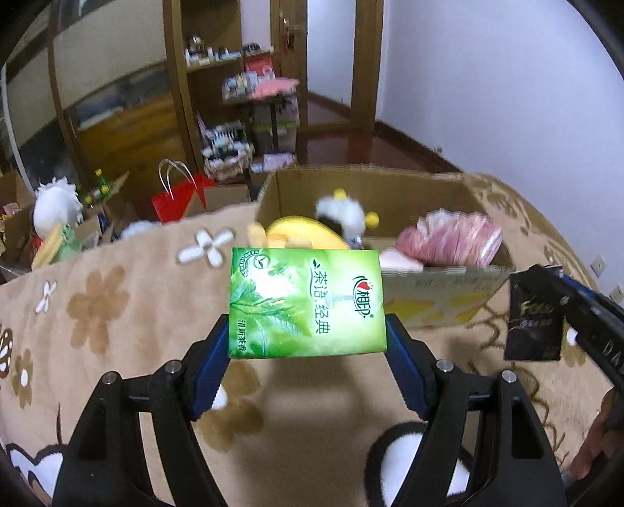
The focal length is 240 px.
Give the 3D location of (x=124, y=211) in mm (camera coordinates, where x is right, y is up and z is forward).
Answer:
(-840, 196, 847)

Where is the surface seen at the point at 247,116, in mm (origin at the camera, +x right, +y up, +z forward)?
(-368, 832, 1247)

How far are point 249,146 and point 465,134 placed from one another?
4.288 ft

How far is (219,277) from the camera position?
29.3 cm

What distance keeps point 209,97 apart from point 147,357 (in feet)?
4.405

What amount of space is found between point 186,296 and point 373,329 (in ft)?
0.827

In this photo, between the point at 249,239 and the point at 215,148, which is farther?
the point at 215,148

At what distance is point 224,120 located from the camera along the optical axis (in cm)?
118.3

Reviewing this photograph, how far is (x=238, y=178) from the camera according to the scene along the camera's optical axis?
111.0cm

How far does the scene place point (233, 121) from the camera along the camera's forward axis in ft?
3.979

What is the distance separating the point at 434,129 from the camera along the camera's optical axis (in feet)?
4.484

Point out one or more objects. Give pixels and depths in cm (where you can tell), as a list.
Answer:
- white plush toy (55,207)
- open cardboard box (429,308): 19.9 cm
- yellow plush (300,232): 17.0 cm
- red paper bag (176,199): 68.9 cm
- green tissue pack (306,302): 10.1 cm

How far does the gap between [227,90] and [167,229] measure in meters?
0.977

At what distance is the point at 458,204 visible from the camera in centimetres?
26.2

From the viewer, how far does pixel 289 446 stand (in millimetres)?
164

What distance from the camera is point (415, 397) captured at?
0.066 m

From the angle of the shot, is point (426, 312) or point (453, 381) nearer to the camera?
point (453, 381)
